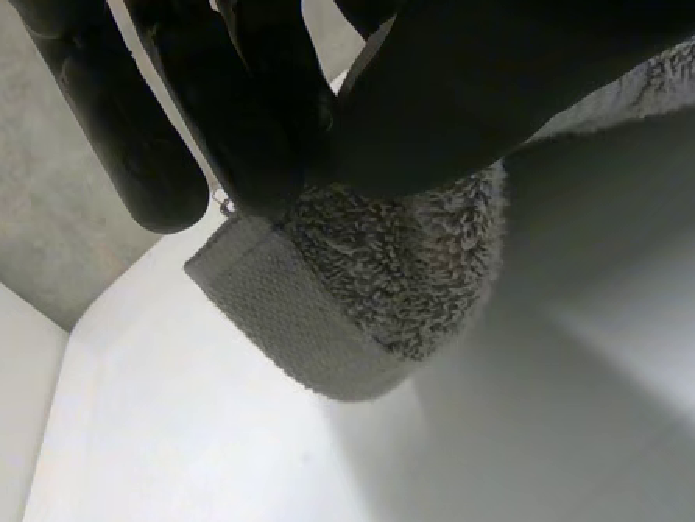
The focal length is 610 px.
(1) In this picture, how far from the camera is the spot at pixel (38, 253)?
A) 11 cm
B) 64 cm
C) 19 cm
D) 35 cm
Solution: B)
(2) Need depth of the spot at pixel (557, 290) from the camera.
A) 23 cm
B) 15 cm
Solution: A)
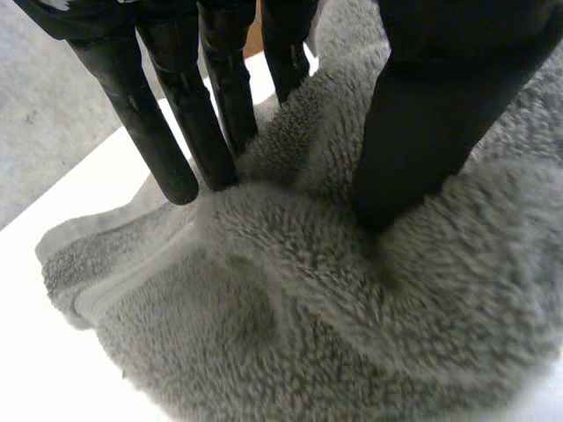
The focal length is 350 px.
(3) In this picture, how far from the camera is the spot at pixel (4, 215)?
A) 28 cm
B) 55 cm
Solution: B)
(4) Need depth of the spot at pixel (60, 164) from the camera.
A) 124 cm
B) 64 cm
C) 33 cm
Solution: B)
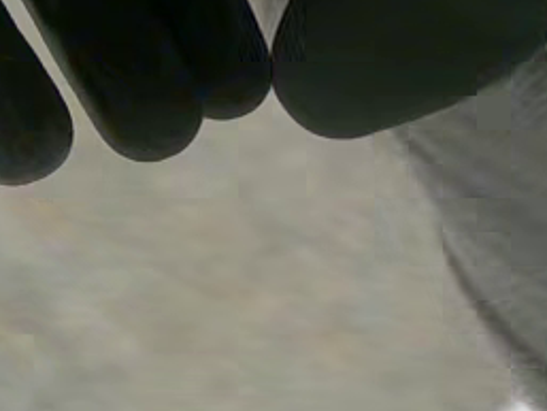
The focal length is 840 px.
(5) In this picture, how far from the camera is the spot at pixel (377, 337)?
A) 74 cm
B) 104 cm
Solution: A)
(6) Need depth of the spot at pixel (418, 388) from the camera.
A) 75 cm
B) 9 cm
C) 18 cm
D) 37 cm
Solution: A)
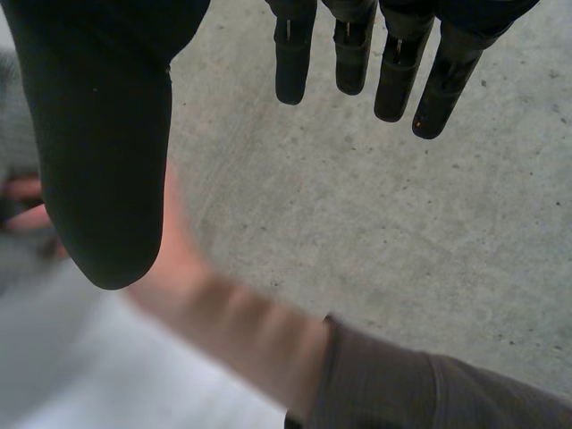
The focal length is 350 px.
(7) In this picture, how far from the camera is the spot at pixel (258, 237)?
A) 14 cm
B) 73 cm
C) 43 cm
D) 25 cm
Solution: B)
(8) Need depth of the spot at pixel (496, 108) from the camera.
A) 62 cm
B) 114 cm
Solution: A)
